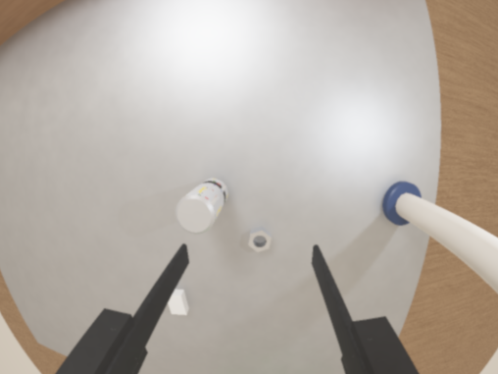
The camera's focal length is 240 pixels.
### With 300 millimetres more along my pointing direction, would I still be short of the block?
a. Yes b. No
b

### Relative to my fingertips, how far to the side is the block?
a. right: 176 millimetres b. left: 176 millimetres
b

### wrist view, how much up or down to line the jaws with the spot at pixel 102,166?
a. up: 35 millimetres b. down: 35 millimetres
a

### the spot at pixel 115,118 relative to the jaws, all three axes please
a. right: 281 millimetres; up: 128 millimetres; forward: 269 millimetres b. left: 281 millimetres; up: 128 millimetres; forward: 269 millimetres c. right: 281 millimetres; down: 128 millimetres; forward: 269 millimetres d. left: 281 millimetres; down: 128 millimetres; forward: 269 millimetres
b

